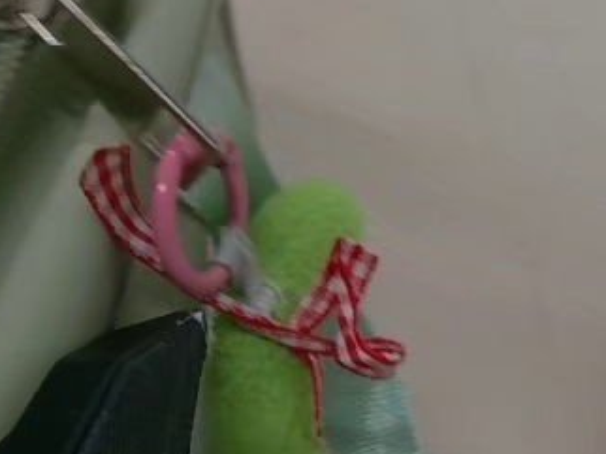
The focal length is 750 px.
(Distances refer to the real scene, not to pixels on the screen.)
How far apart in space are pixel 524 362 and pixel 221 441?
190mm

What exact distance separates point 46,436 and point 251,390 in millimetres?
50

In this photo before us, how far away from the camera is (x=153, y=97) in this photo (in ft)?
0.34

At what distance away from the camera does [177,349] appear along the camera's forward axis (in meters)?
0.09

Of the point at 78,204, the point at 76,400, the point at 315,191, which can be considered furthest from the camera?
the point at 315,191

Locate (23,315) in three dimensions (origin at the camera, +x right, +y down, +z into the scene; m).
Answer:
(-0.033, 0.011, 0.092)

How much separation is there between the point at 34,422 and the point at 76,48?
0.05m

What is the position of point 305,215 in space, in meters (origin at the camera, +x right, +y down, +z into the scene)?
(0.001, -0.002, 0.130)

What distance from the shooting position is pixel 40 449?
6.7 centimetres

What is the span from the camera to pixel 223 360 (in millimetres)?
117

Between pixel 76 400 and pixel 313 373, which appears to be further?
pixel 313 373

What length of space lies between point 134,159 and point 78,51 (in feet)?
0.05

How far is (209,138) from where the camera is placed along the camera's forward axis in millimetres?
108

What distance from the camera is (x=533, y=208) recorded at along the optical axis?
332 mm

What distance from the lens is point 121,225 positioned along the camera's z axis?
0.10 metres

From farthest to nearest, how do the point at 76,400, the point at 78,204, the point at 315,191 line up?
1. the point at 315,191
2. the point at 78,204
3. the point at 76,400

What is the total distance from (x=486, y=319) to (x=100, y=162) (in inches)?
8.41

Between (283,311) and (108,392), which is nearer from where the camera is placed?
(108,392)

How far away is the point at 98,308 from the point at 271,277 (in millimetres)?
34

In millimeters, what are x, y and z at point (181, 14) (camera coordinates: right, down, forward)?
(-18, -32, 116)

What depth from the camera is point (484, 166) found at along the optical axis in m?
0.34

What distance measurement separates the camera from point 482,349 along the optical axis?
27.5cm

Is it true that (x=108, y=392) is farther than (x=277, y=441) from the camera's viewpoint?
No
